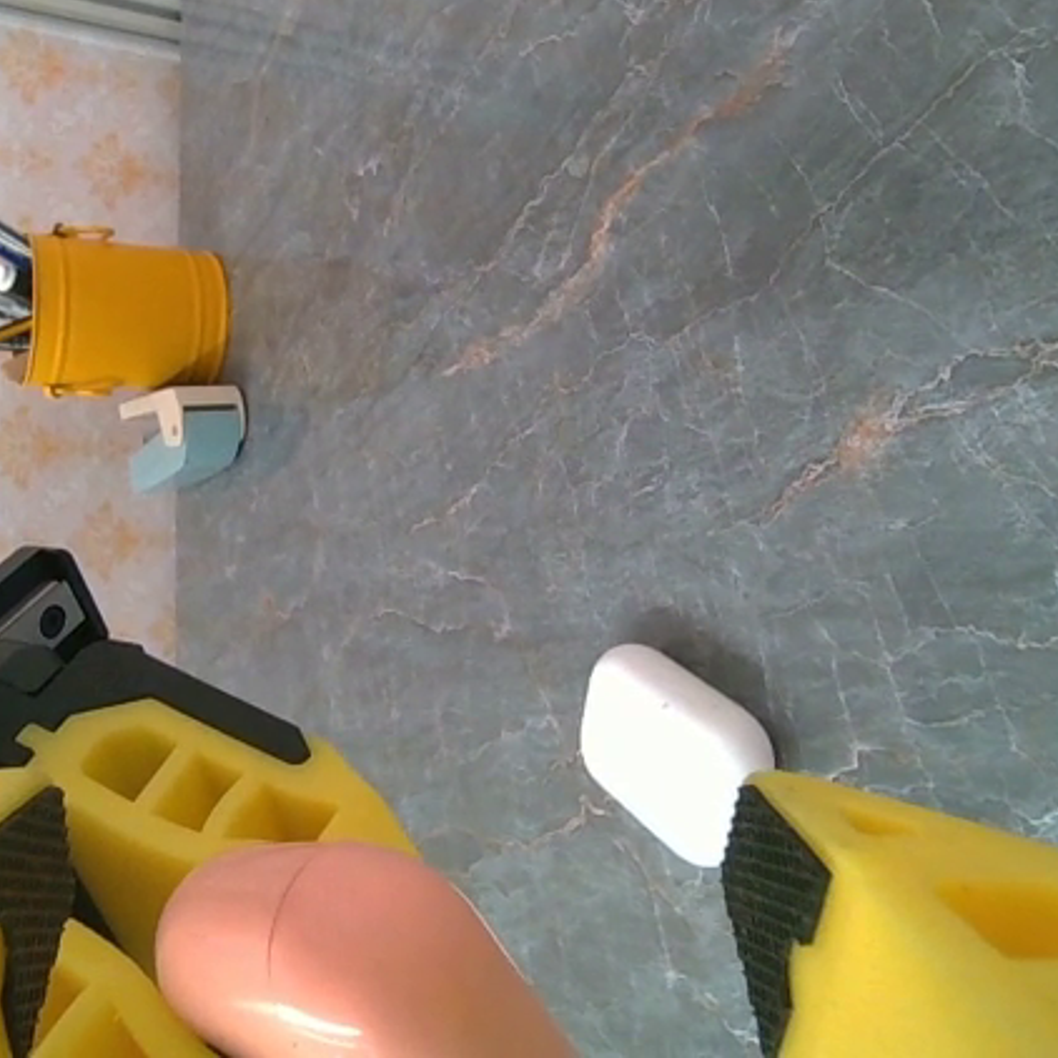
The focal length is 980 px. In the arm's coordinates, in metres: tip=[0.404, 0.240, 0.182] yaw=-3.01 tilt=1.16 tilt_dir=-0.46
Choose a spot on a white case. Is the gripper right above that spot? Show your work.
White case: at (678, 753)
Where the gripper would land: right of the picture
Offset right in the picture ≈ -0.110 m
Offset up in the picture ≈ -0.030 m
Picture right, in the arm's axes = (cos(yaw), sin(yaw)) = (cos(-3.01), sin(-3.01)) = (-0.991, -0.131)
Picture up, in the arm's axes = (-sin(yaw), cos(yaw)) = (0.131, -0.991)
Move = offset right * picture right + offset up * picture up = -0.110 * (-0.991, -0.131) + (-0.030) * (0.131, -0.991) = (0.105, 0.044) m
New position = tip + move = (0.404, 0.240) + (0.105, 0.044) = (0.509, 0.284) m
Length of the move = sqrt(0.105^2 + 0.044^2) = 0.114 m
Lined up (within 0.02 m)? 0.114 >= 0.02, so no
